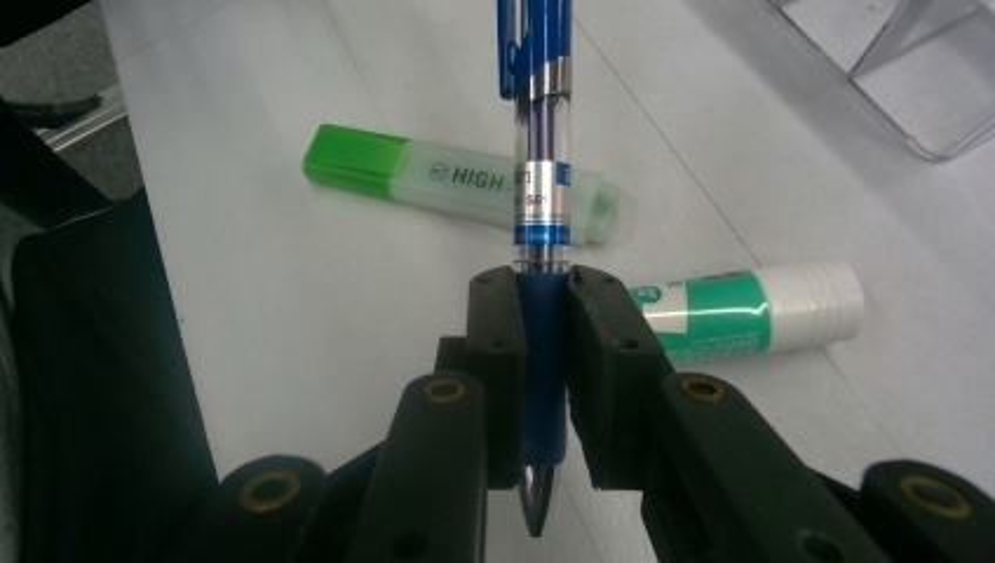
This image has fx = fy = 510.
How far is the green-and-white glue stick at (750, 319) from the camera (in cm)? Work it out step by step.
Real size ≈ 2.4 cm
Edge pixels: (744, 270), (754, 351)
Size in pixels = √((754 − 744)² + (351 − 270)²) = 82 px
Depth = focal length × real size / size in pixels = 510 × 2.4 / 82 = 14.9 cm
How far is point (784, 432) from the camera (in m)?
0.153
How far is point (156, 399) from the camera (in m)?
0.290
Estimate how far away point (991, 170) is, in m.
0.167
